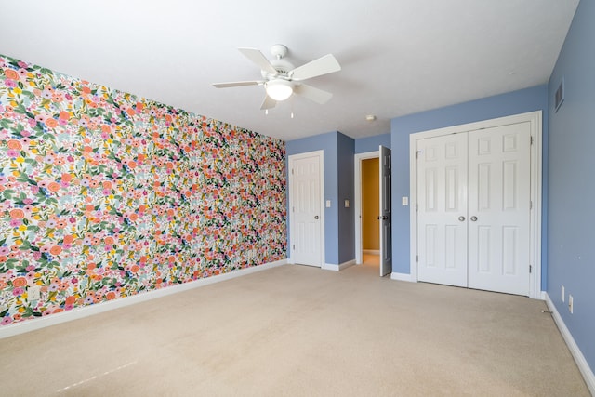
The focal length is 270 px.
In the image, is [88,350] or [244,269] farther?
[244,269]

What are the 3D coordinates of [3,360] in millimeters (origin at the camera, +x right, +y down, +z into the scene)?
(-2195, 1207, 2035)

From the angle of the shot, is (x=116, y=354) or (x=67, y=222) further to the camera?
(x=67, y=222)

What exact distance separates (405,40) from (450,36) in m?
0.35

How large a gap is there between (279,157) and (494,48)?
12.0ft

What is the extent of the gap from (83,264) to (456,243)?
443 centimetres

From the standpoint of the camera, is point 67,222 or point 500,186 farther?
point 500,186

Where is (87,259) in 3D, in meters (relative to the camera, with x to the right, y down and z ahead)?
(-2.20, 0.64, 2.86)

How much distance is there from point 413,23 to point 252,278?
378 centimetres

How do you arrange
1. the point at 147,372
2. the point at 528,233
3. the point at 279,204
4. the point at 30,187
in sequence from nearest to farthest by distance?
the point at 147,372
the point at 30,187
the point at 528,233
the point at 279,204

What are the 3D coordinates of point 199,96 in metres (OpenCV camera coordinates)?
(-1.18, -1.23, 3.29)

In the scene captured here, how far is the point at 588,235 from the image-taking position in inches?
67.7

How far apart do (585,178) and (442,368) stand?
157 centimetres

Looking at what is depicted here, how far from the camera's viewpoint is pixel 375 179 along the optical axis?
656 centimetres

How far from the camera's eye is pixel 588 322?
170 cm

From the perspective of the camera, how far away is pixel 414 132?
13.1 feet

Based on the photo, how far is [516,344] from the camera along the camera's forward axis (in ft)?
7.02

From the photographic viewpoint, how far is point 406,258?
4.06 metres

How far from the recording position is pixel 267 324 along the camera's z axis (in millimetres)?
2586

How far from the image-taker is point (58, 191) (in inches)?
106

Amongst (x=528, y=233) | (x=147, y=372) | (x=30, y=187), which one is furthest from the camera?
(x=528, y=233)

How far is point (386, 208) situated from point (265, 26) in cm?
333

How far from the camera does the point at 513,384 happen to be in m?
1.68
